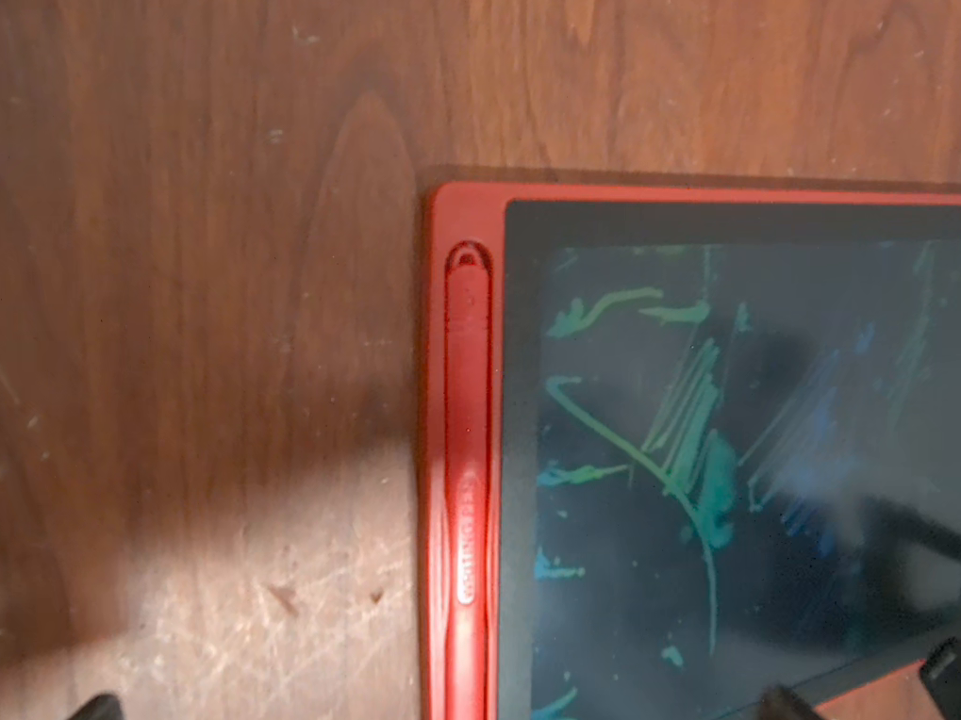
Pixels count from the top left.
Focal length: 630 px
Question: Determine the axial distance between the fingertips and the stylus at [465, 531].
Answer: 1.5 inches

